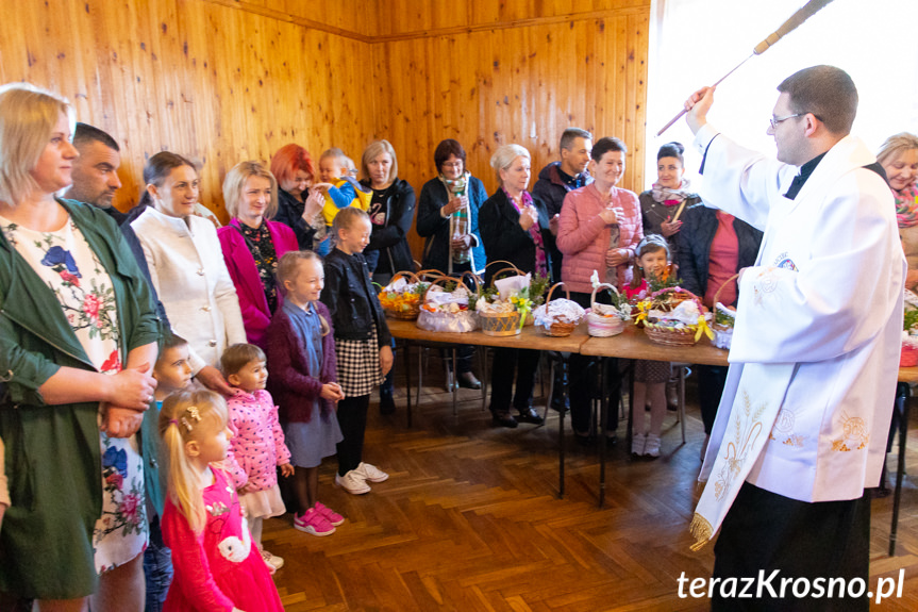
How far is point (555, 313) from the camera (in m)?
3.164
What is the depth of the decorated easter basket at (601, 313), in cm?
312.7
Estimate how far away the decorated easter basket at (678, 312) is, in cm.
291.8
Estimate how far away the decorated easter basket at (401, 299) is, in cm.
364.8
